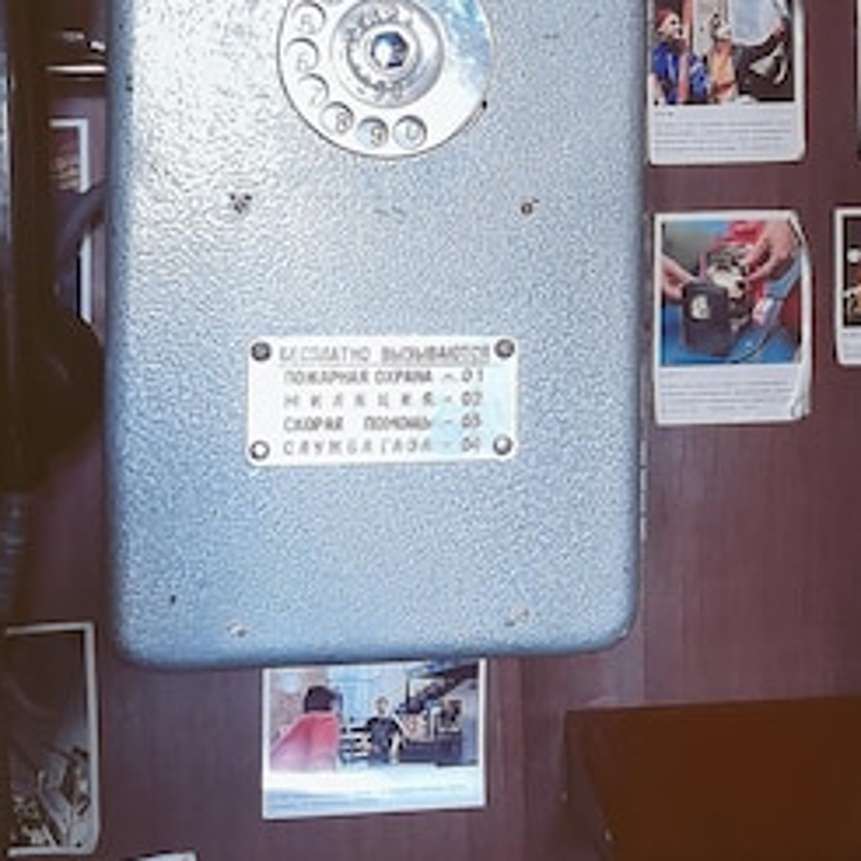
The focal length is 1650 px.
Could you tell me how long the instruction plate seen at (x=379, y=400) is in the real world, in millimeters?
About 90 mm
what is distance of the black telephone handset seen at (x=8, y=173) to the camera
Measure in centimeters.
About 58.0 cm
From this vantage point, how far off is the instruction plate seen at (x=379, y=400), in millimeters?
About 550 mm
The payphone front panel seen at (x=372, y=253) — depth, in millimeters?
About 550 mm
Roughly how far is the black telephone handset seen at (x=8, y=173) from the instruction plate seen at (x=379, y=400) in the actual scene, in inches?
About 6.1 in
